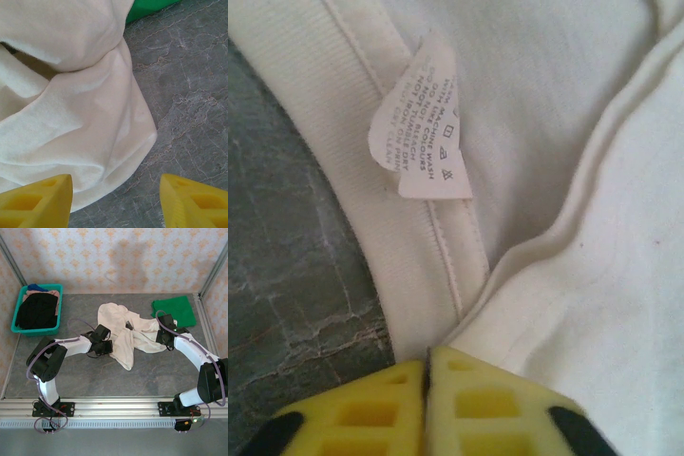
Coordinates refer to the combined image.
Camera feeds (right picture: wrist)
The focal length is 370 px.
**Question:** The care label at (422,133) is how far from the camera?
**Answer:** Measured from the camera, the care label at (422,133) is 7.6 cm away.

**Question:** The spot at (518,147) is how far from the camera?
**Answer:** Measured from the camera, the spot at (518,147) is 10.0 cm away.

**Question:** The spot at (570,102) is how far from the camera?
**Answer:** Measured from the camera, the spot at (570,102) is 10.8 cm away.

